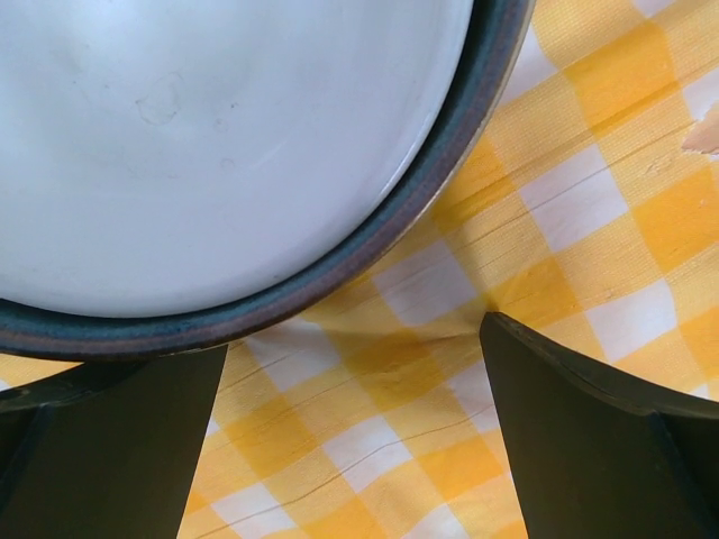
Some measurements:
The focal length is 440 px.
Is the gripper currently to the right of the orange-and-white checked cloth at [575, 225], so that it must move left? no
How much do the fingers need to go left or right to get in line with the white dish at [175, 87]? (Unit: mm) left by 39mm
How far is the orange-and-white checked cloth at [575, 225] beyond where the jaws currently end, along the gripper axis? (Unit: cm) roughly 2.0cm
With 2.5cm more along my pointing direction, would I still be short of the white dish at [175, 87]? no
